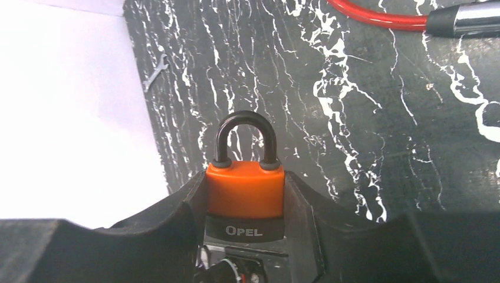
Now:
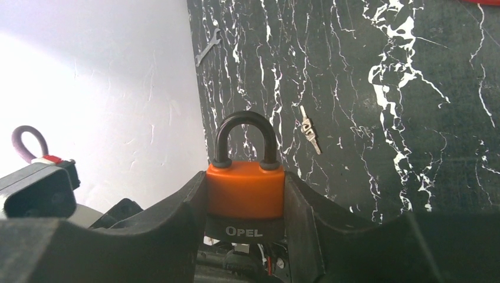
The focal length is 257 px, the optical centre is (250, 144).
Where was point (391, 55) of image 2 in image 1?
[330, 71]
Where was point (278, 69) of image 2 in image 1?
[229, 90]
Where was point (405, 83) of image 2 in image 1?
[344, 94]
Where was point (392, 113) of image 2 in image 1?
[338, 121]
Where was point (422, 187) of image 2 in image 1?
[371, 183]
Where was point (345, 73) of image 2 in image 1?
[292, 89]
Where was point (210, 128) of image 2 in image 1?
[165, 153]
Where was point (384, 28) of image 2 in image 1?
[321, 48]
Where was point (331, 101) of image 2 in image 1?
[283, 115]
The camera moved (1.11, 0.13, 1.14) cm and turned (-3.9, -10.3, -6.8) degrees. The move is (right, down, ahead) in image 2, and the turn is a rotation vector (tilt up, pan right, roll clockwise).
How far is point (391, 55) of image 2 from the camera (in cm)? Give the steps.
Same point in image 1: (330, 71)
Lens distortion: small
With the camera's turn undone = (330, 71) rotated by (3.9, 10.3, 6.8) degrees = (397, 59)
Disparity in x = 397 − 391 = 6 px, too small to triangulate
Estimated depth ≈ 27.6 cm
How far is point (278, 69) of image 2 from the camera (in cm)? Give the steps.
Same point in image 1: (229, 90)
Lens distortion: small
With the camera's turn undone = (229, 90) rotated by (3.9, 10.3, 6.8) degrees = (283, 72)
Disparity in x = 283 − 278 = 5 px, too small to triangulate
Estimated depth ≈ 44.6 cm
